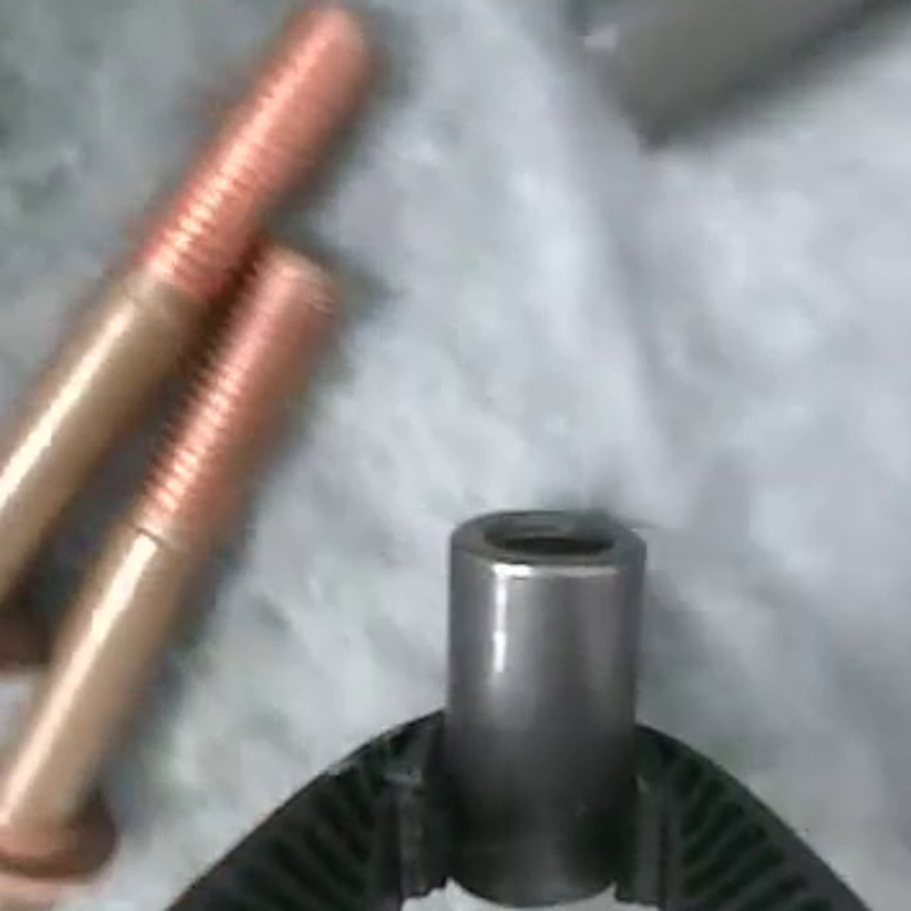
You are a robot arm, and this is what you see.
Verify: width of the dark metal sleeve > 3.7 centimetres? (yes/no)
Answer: No
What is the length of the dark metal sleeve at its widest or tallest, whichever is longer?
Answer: 4.0 centimetres
